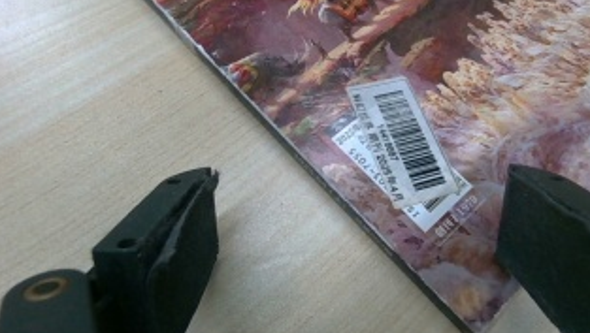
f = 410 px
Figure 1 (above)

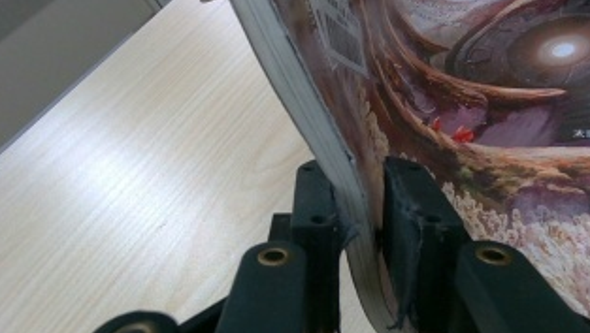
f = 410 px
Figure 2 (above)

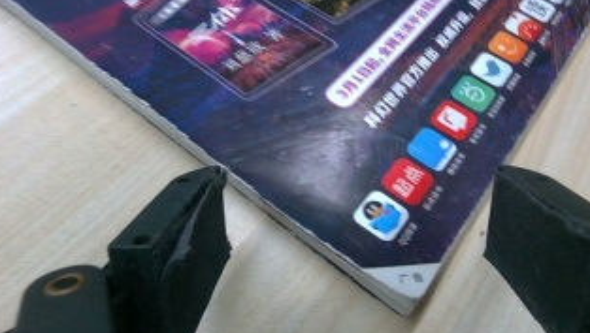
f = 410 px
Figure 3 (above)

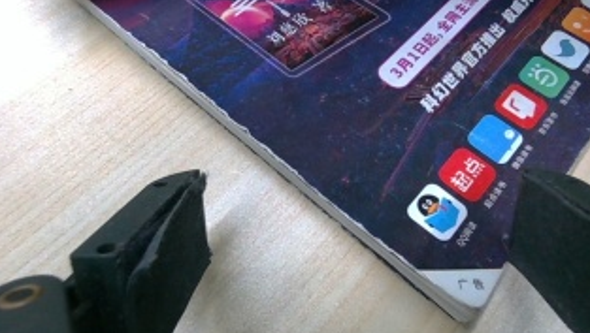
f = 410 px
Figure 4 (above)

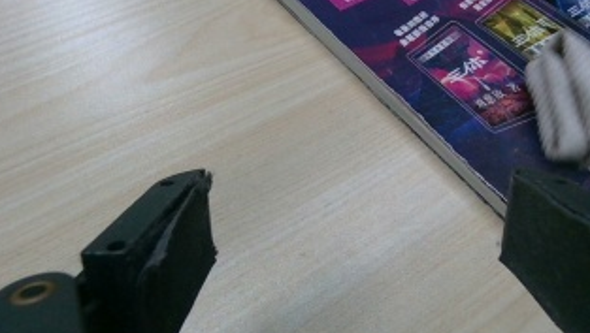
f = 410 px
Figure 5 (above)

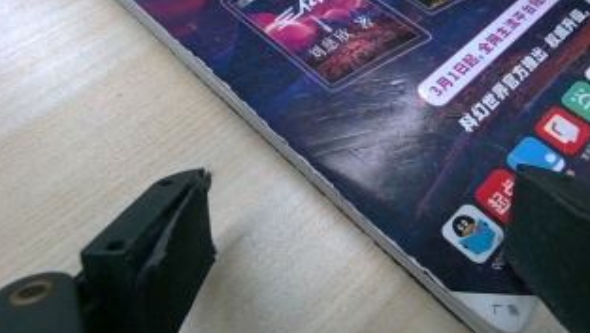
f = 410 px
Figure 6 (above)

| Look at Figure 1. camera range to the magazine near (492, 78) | 0.123 m |
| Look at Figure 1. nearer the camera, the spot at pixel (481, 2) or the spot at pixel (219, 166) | The spot at pixel (219, 166) |
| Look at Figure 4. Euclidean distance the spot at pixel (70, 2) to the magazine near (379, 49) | 0.110 m |
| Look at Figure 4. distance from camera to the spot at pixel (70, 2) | 0.149 m |
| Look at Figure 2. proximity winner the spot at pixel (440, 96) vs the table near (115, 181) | The spot at pixel (440, 96) |
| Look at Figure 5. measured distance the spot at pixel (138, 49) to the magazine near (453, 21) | 0.161 m |
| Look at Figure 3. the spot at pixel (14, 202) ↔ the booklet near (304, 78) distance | 0.096 m |
